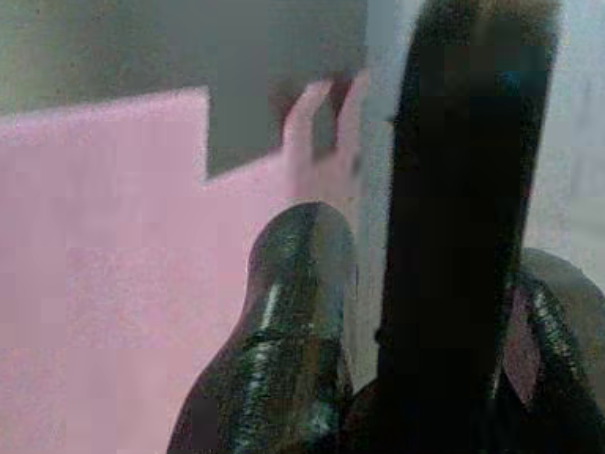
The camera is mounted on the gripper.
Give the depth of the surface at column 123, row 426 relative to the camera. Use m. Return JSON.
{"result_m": 0.238}
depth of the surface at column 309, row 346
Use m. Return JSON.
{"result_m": 0.064}
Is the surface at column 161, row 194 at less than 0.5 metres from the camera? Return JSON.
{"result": true}
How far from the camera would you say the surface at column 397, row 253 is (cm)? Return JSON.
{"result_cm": 6.2}
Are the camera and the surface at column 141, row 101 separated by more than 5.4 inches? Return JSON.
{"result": true}
